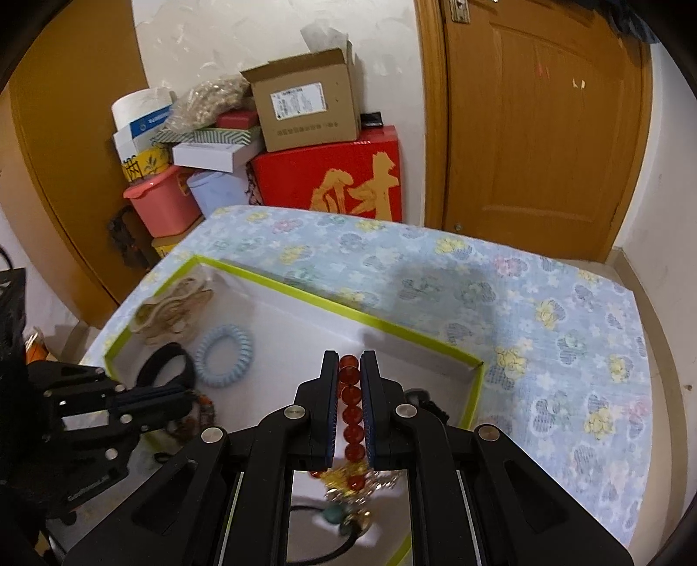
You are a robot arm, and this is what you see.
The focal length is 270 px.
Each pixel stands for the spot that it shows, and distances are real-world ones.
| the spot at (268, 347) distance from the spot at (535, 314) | 21.8 cm. |
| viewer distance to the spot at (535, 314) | 18.2 cm. |
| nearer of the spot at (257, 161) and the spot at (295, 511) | The spot at (295, 511). |
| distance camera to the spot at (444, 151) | 69.5 cm. |
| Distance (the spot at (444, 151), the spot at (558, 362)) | 73.9 cm. |
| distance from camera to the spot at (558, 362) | 15.0 cm. |
